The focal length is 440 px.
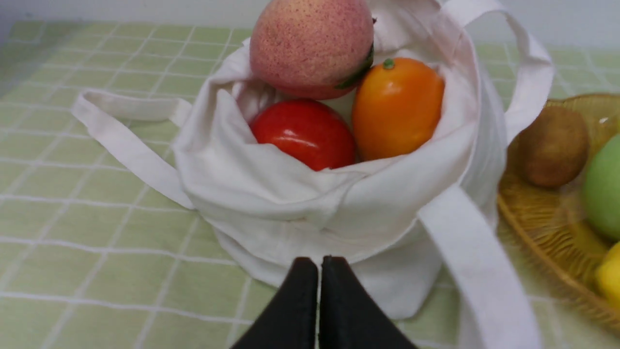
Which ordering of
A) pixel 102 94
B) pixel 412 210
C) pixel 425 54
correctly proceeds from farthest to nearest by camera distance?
pixel 102 94 > pixel 425 54 > pixel 412 210

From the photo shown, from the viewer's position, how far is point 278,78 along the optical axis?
0.273m

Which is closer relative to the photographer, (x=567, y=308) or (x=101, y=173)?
(x=567, y=308)

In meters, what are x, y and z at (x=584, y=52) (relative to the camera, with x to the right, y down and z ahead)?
(0.336, -0.157, 0.541)

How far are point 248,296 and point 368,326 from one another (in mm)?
211

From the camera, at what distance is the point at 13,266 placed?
11.32 inches

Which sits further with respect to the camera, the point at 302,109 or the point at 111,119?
the point at 111,119

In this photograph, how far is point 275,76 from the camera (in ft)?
0.893

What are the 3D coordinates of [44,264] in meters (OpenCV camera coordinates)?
(-0.177, 0.056, 0.291)

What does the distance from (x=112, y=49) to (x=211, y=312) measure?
0.402 m

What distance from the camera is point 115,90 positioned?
469 mm

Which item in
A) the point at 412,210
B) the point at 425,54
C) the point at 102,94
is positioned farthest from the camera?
the point at 102,94

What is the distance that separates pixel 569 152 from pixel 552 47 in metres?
0.278

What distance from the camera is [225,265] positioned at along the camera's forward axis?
299 millimetres

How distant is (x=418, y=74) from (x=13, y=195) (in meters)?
0.311

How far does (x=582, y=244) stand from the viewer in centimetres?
31.1

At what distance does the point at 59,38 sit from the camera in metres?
0.555

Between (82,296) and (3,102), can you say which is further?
(3,102)

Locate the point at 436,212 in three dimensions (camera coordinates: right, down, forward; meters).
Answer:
(0.060, 0.016, 0.212)

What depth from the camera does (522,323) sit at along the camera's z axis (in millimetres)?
190

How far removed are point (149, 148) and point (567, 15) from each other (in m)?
0.495

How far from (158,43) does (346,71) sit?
1.220ft

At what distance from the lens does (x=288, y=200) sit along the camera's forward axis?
0.772 feet
